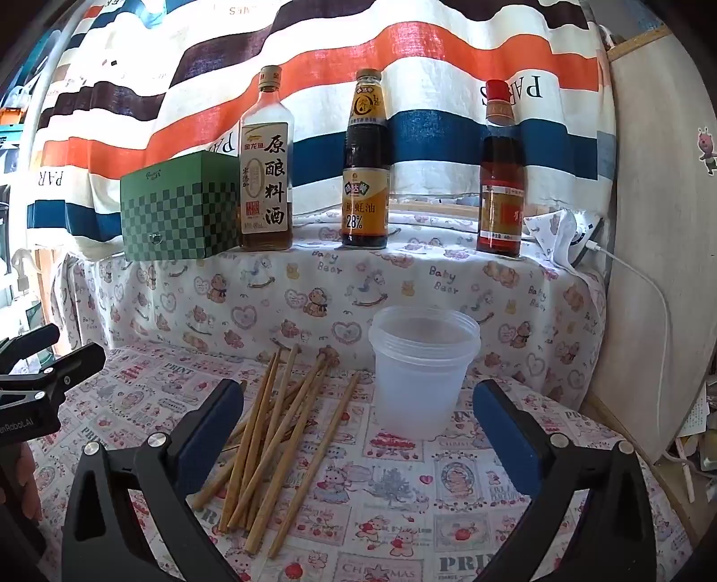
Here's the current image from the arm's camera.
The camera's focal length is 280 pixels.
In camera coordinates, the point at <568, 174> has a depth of 0.25 metres.
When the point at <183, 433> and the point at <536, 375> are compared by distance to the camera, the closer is the point at <183, 433>.
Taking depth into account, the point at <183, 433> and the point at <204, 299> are 0.31 metres apart.
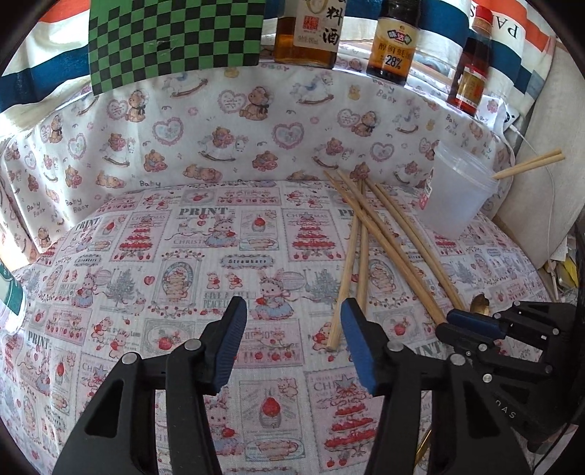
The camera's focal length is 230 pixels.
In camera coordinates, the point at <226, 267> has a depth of 0.18 metres.
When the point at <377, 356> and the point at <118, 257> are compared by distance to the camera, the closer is the point at <377, 356>.
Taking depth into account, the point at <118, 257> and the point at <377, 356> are 0.23 metres apart.
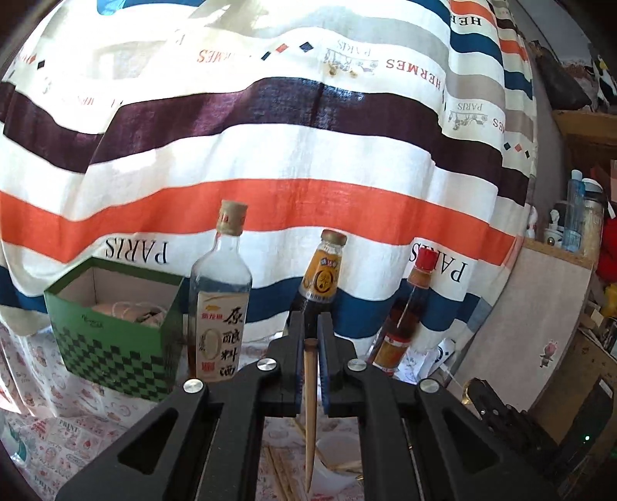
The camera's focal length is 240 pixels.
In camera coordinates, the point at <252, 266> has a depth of 0.30 metres.
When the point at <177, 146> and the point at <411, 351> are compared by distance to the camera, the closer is the point at <177, 146>.
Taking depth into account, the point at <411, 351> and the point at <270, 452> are 0.36 metres apart.
